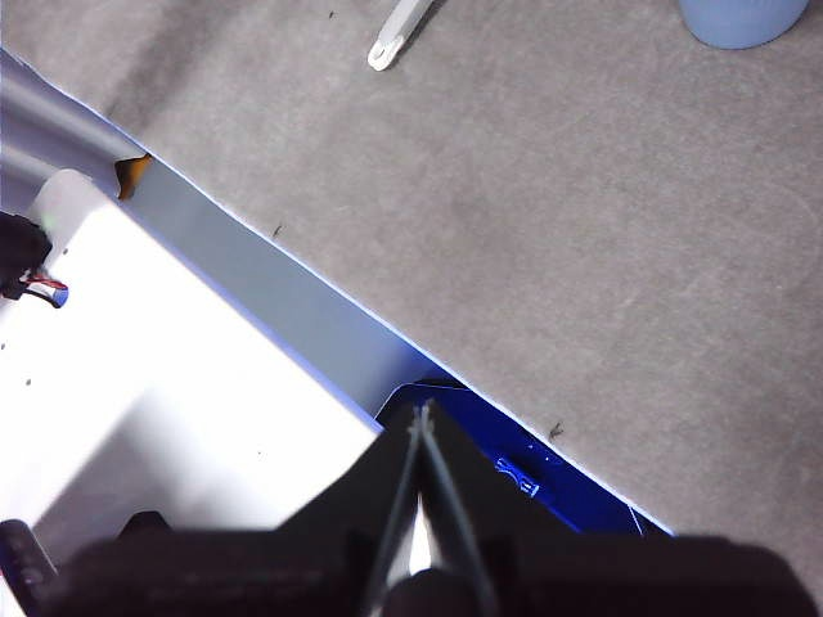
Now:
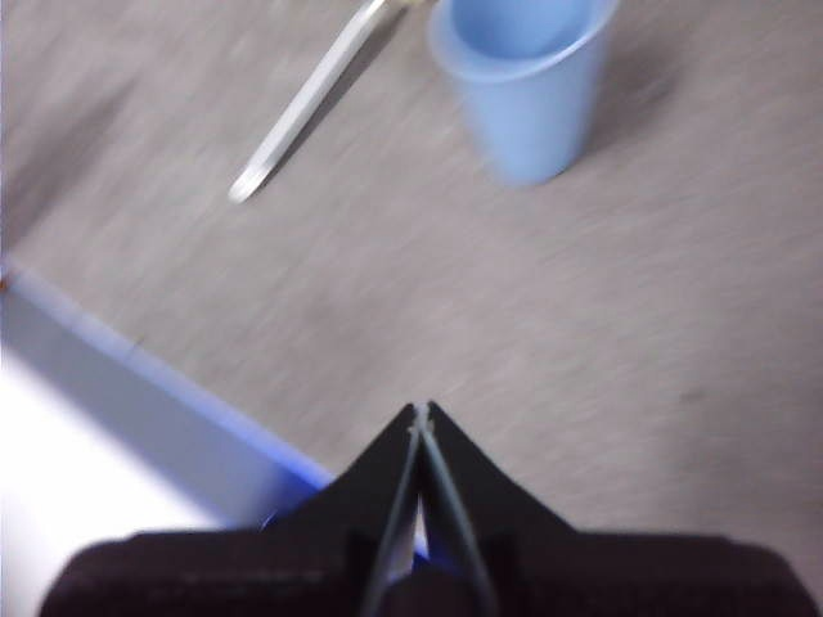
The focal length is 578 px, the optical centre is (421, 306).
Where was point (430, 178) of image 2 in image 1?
[602, 42]
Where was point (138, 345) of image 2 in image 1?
[276, 233]
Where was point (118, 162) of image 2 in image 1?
[246, 32]
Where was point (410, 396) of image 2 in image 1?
[567, 307]
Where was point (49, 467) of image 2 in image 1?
[198, 350]
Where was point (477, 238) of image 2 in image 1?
[661, 119]
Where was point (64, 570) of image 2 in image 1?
on the gripper
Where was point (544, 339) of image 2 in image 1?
[742, 250]
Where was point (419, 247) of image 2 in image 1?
[585, 131]
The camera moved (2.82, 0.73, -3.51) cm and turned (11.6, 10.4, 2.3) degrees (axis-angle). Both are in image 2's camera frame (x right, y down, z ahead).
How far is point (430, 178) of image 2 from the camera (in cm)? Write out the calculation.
Match in image 1: (602, 42)
Lens distortion: small
Without the rotation = (602, 42) rotated by (-11.6, -10.4, -2.3) degrees = (476, 176)
Shift in x = 476 - 430 = 46 px
Pixels from centre = 476 - 421 = 55 px
Depth = (focal length * move right - pixels from centre * move ahead) / shift = (578 * 2.82 - 55 * (-3.51)) / 46 = (1629.96 - (-193.05)) / 46 = 1823.01 / 46 = 39.6 cm
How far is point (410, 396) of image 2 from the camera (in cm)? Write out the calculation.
Match in image 1: (567, 307)
Lens distortion: small
Without the rotation = (567, 307) rotated by (-11.6, -10.4, -2.3) degrees = (463, 420)
Shift in x = 463 - 410 = 53 px
Pixels from centre = 463 - 421 = 42 px
Depth = (focal length * move right - pixels from centre * move ahead) / shift = (578 * 2.82 - 42 * (-3.51)) / 53 = (1629.96 - (-147.42)) / 53 = 1777.38 / 53 = 33.5 cm
